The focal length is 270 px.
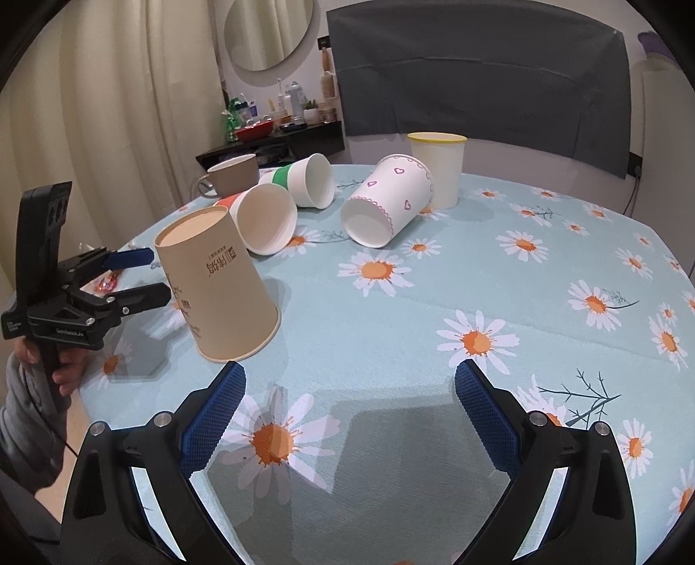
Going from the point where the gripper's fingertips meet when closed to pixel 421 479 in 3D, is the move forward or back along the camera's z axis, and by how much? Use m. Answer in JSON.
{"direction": "back", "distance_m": 0.033}

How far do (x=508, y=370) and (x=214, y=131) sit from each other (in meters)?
1.477

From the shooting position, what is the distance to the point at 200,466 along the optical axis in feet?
0.202

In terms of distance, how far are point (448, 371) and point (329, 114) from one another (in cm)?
111.5

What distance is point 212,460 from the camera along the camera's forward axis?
0.357 ft

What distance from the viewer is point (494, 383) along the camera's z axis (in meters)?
0.128

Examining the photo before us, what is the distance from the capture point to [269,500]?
3.67 inches

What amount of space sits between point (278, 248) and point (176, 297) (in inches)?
5.48

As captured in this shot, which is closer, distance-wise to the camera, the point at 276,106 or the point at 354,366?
the point at 354,366

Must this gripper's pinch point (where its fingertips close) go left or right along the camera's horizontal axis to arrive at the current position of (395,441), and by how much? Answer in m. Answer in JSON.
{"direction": "right", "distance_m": 0.023}

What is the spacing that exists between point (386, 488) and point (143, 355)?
20.5 centimetres

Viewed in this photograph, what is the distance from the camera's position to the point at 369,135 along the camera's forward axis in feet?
3.141

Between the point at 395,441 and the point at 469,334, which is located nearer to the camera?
the point at 395,441

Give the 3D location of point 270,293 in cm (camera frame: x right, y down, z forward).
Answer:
(-6.3, 0.3, 21.5)

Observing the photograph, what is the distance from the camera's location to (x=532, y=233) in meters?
0.245

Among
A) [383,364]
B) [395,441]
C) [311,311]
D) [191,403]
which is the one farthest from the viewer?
[311,311]

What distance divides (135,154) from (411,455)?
1343mm

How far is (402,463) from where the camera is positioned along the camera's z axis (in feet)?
0.342

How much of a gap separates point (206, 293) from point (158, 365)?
9.0 cm

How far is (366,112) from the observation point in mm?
896

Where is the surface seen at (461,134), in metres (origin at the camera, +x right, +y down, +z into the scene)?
(0.409, -0.551, 0.772)

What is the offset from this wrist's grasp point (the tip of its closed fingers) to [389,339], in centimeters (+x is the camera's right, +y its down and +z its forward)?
(2.6, -0.6, 3.5)

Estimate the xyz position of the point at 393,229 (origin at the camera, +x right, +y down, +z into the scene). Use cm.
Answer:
(4.1, -5.2, 22.5)

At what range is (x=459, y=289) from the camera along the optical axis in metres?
0.192

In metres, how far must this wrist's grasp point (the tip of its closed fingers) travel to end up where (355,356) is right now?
0.029

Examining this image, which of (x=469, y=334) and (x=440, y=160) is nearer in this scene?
(x=469, y=334)

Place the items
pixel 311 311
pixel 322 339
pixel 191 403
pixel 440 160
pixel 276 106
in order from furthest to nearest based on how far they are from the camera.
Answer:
pixel 276 106, pixel 440 160, pixel 311 311, pixel 322 339, pixel 191 403
